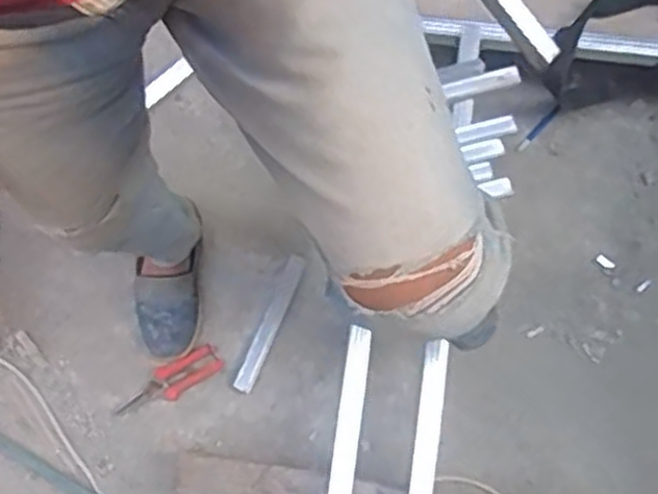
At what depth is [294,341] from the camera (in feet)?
4.098

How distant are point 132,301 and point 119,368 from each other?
0.107 metres

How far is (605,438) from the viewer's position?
4.195 ft

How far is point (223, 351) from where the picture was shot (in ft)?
4.033

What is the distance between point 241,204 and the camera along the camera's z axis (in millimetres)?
1315

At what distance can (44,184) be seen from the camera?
2.376 ft

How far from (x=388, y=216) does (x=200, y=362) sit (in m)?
0.792

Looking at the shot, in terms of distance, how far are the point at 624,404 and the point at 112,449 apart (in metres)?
0.796

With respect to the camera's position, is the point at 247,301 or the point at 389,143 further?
the point at 247,301

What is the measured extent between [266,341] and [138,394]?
207 millimetres

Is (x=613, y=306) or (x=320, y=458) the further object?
(x=613, y=306)

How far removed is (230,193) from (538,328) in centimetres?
55.0

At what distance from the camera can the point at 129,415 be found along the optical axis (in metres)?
1.198

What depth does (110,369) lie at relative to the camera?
1.230m

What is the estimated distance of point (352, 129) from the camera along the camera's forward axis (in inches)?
19.07

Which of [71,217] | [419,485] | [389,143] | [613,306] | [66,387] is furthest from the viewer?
[613,306]

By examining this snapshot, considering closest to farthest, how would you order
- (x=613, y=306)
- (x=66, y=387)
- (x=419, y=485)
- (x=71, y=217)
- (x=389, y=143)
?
(x=389, y=143)
(x=71, y=217)
(x=419, y=485)
(x=66, y=387)
(x=613, y=306)

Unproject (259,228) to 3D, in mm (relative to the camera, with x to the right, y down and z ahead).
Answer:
(-111, -29, 1297)

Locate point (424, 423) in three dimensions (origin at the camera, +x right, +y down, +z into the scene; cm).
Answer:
(13.3, 24.7, 114.2)

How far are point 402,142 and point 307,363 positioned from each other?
797 millimetres

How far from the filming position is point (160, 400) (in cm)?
120.2

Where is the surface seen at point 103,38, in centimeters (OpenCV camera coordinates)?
(-15.9, -14.7, 56.4)
